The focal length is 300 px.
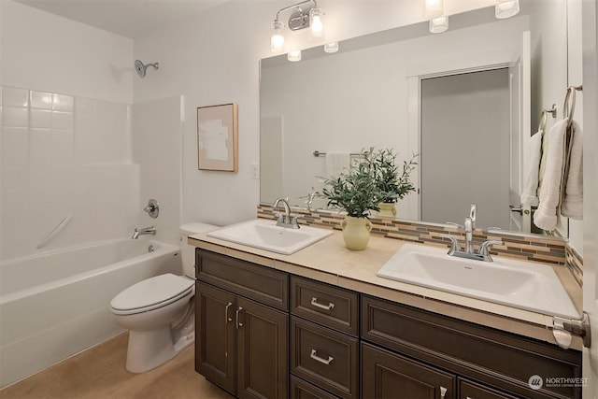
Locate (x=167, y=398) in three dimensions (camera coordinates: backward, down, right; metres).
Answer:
(-1.63, 1.08, -0.72)

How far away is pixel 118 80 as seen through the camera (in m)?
2.84

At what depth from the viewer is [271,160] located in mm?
2043

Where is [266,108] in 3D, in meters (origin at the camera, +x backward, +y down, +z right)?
(-2.03, -0.61, -0.22)

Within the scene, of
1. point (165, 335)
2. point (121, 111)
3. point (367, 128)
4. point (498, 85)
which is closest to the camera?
point (498, 85)

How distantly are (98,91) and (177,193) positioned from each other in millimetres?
1212

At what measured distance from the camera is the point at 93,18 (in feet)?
8.12

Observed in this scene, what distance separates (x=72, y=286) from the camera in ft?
6.35

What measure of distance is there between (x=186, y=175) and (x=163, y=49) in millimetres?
1156

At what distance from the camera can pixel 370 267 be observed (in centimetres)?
117

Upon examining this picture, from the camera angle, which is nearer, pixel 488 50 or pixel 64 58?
pixel 488 50

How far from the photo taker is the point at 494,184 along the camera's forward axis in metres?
1.36

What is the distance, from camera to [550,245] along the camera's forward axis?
1.19 metres

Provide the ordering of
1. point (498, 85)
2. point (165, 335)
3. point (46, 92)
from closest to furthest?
point (498, 85), point (165, 335), point (46, 92)

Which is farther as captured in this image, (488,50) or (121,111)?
(121,111)

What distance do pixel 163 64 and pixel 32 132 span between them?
1.15 metres

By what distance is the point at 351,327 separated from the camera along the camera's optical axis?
1.08 metres

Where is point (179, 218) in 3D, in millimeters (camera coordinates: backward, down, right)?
(-2582, 161, -1026)

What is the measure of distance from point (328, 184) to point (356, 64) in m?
0.70

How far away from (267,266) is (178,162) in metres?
1.66

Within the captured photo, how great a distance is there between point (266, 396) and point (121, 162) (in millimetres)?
2543

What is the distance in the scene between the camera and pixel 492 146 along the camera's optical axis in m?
1.36

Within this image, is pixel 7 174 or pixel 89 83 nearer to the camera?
pixel 7 174
